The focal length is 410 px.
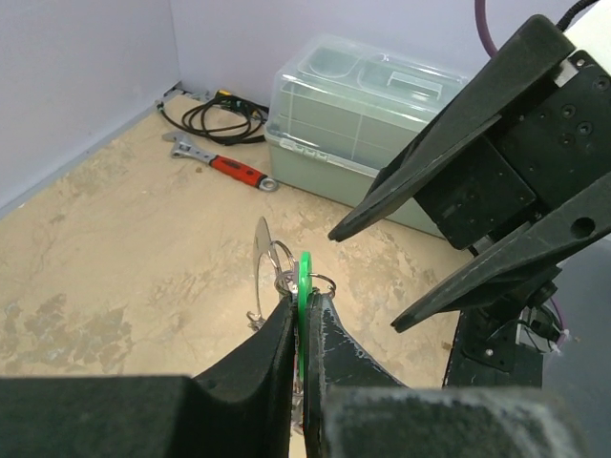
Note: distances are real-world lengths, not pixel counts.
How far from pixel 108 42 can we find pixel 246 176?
35.2 centimetres

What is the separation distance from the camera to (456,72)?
665 mm

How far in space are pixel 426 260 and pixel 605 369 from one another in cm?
29.6

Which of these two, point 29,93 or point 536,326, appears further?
point 29,93

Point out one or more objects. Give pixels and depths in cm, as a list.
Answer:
- small green plastic-headed key (304, 275): 13.6 cm

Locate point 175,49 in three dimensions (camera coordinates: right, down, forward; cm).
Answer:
(-28.9, -40.1, 93.2)

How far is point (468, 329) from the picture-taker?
578 millimetres

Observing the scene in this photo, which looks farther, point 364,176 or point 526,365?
point 364,176

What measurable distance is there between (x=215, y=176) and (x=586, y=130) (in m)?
0.672

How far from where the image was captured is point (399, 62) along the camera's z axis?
26.26 inches

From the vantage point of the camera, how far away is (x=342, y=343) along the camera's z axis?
0.096 meters

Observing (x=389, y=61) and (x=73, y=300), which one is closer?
(x=73, y=300)

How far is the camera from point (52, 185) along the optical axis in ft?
2.370

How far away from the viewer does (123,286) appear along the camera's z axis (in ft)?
1.961

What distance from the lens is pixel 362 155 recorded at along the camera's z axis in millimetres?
634

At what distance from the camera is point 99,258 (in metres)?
0.627

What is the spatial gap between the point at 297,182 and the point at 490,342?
0.409 m

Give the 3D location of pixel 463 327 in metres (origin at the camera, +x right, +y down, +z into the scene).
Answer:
(0.231, 0.144, 0.584)
